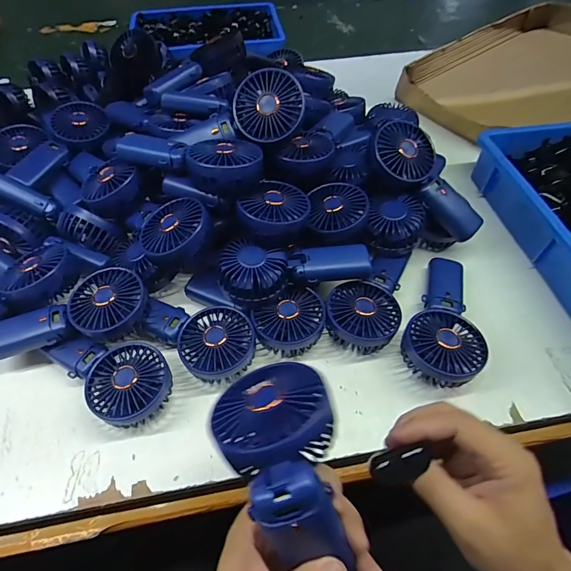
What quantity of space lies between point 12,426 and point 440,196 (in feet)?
1.923

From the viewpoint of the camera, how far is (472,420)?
0.904ft

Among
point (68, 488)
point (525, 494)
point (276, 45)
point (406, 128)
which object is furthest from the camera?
point (276, 45)

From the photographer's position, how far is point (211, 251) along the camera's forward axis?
1.715 feet

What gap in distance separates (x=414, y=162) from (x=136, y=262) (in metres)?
0.385

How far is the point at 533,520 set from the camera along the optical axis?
0.828 feet

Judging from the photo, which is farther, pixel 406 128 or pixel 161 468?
pixel 406 128

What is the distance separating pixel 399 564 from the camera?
1.621ft

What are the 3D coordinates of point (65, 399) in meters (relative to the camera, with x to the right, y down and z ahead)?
(-0.251, 0.130, 0.436)

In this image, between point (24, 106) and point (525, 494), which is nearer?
point (525, 494)

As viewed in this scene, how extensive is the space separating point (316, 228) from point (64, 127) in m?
0.432

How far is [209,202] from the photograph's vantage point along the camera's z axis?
47.3 cm

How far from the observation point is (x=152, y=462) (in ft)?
1.316

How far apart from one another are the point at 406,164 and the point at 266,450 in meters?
0.424

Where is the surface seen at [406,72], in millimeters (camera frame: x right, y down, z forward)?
(241, -430, 809)

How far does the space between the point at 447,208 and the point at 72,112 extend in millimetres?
578

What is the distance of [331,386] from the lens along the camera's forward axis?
1.517 ft

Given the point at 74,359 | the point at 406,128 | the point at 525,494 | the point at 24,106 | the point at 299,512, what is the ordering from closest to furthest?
the point at 299,512, the point at 525,494, the point at 74,359, the point at 406,128, the point at 24,106

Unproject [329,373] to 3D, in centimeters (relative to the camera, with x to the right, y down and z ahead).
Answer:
(5.0, 10.3, 46.9)

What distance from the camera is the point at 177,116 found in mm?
551

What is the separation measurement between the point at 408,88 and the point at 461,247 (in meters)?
0.384

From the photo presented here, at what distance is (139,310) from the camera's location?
44.4 centimetres

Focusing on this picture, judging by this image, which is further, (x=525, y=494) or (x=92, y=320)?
(x=92, y=320)
